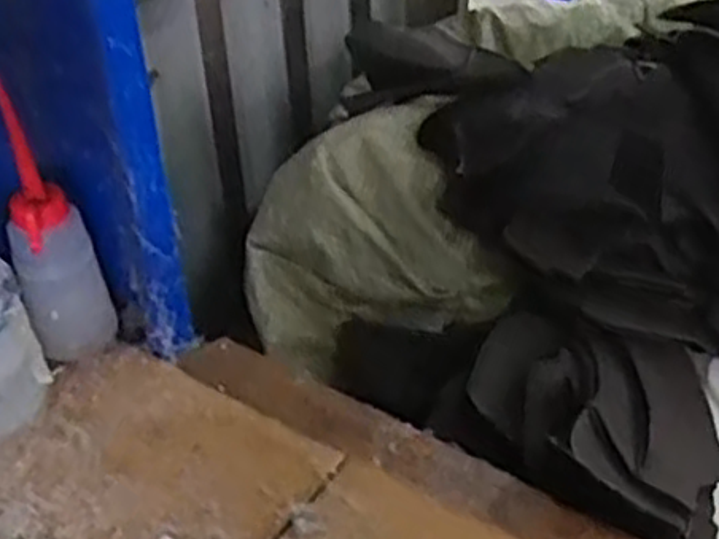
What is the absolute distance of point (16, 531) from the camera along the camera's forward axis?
566 millimetres

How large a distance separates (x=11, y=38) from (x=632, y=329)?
1.403 feet

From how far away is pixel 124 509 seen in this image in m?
0.577

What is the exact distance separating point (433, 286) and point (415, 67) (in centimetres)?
20.1

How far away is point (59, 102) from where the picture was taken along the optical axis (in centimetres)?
63.0

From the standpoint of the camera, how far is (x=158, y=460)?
605 millimetres

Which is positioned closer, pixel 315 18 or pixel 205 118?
pixel 205 118

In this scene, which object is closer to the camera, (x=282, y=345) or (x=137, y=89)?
(x=137, y=89)

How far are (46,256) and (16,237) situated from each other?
0.021 meters

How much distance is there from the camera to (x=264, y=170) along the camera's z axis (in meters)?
1.000

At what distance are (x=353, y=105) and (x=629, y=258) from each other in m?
0.272

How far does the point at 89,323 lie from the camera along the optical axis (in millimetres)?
662

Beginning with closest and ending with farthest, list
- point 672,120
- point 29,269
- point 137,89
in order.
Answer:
point 137,89, point 29,269, point 672,120

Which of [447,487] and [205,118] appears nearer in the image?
[447,487]

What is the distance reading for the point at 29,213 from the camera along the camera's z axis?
0.605 m

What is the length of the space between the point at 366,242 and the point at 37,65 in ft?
0.800

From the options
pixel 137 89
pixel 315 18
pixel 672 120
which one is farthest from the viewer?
pixel 315 18

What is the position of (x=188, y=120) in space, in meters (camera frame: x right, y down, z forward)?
(-0.138, -0.122, 0.849)

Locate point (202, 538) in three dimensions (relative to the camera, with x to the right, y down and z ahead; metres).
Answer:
(-0.083, 0.143, 0.558)

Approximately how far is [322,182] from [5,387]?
0.263 m

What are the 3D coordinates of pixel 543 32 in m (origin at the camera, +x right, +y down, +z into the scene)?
(0.166, -0.215, 0.919)

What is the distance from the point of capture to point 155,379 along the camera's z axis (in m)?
0.652

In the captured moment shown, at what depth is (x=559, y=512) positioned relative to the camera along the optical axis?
56.5 centimetres
